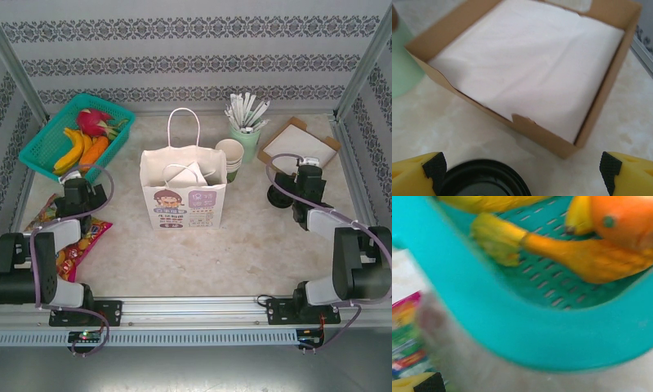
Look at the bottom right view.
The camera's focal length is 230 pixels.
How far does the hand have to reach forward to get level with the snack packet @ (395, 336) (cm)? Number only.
3.5

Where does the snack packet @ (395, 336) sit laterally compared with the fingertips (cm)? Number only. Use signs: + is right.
-8.9

